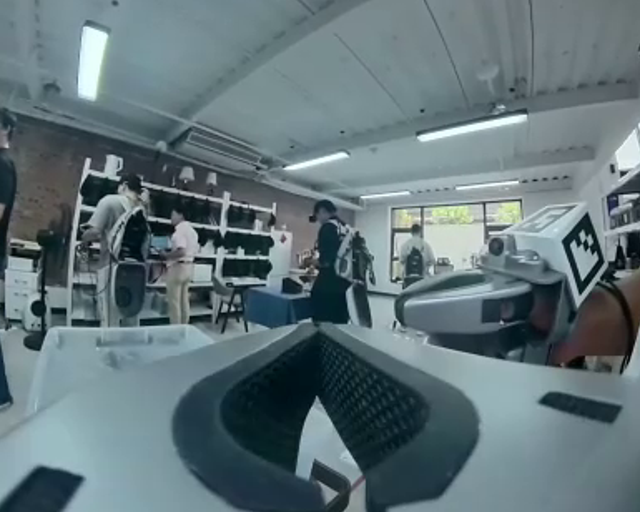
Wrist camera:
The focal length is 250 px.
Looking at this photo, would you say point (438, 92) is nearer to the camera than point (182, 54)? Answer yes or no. No
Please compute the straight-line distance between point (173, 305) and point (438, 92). 12.6 ft
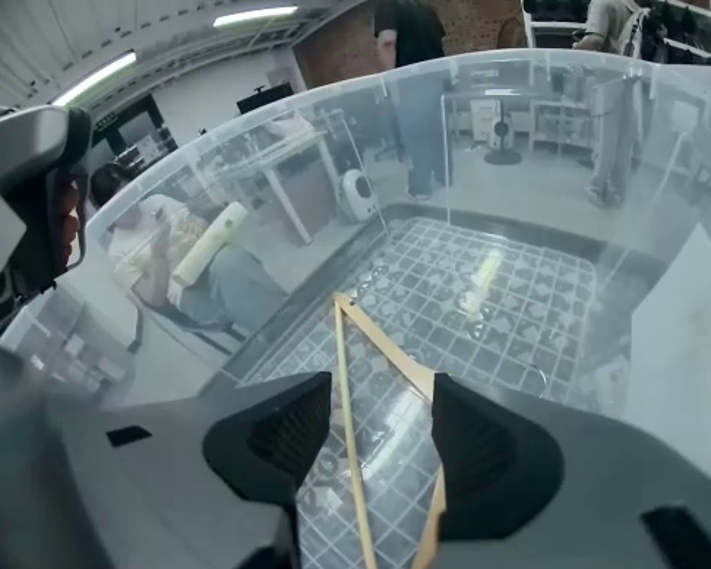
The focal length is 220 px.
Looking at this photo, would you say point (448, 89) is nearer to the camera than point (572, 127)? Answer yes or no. No
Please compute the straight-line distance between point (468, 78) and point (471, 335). 1.2 ft
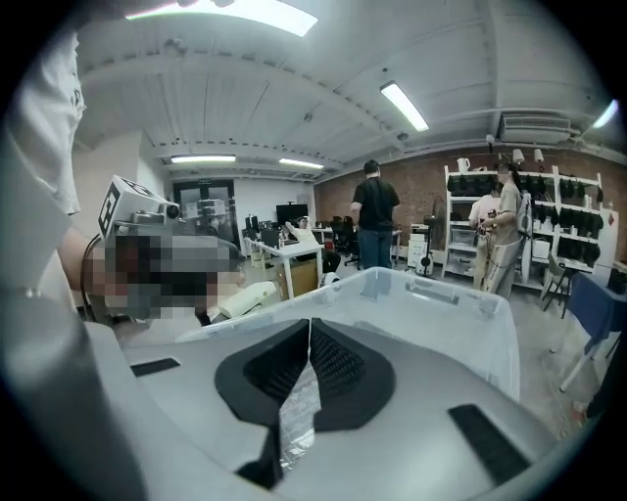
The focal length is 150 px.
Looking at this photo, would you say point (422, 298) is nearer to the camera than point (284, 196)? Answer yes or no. Yes
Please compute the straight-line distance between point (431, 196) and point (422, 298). 11.3 ft
